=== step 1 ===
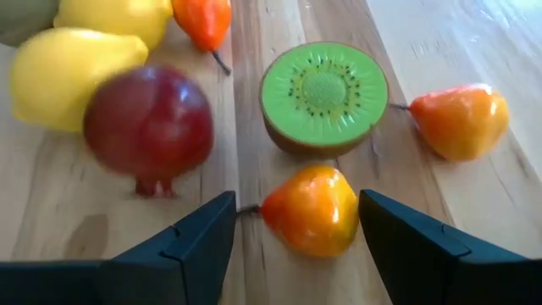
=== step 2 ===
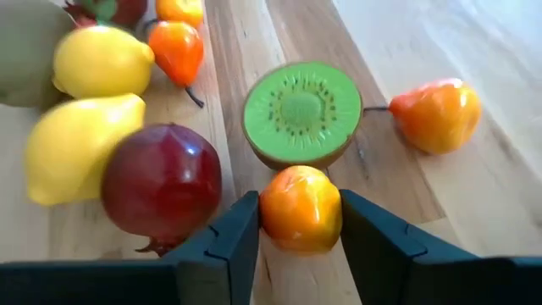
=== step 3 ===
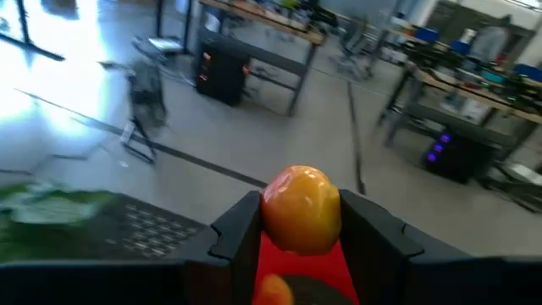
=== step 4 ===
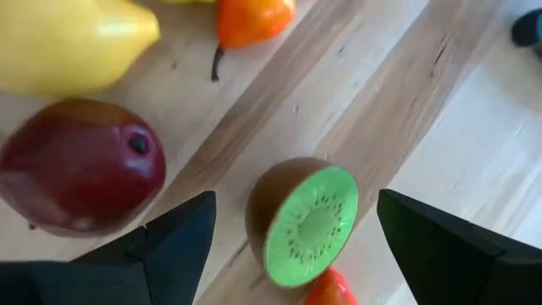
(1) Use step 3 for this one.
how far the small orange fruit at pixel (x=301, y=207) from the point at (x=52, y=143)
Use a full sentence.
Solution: The segment joining the small orange fruit at pixel (x=301, y=207) and the point at (x=52, y=143) has a length of 2078 millimetres.
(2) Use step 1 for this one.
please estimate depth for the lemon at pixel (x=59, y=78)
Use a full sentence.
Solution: The estimated depth of the lemon at pixel (x=59, y=78) from the camera is 103 millimetres.
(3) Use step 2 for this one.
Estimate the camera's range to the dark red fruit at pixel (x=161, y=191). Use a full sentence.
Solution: The z-distance from the camera to the dark red fruit at pixel (x=161, y=191) is 96 millimetres.
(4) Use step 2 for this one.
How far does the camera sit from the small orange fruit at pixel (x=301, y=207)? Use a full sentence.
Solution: The picture puts the small orange fruit at pixel (x=301, y=207) at a depth of 88 millimetres.
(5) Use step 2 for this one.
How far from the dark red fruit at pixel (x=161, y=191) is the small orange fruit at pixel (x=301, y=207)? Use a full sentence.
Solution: From the small orange fruit at pixel (x=301, y=207) to the dark red fruit at pixel (x=161, y=191) it is 50 millimetres.
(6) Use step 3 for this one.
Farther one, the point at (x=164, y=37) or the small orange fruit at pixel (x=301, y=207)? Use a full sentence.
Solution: Of the point at (x=164, y=37) and the small orange fruit at pixel (x=301, y=207), the one sitting further away is the point at (x=164, y=37).
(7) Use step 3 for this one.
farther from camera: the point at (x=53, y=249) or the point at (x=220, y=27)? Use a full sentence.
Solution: Of the two, the point at (x=53, y=249) and the point at (x=220, y=27), the farther is the point at (x=220, y=27).
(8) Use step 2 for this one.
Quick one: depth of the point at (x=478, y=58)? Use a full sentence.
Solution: Along the camera's viewing axis, the point at (x=478, y=58) is 152 millimetres out.
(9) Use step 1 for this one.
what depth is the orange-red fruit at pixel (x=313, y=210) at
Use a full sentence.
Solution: The distance between the lens and the orange-red fruit at pixel (x=313, y=210) is 90 millimetres.
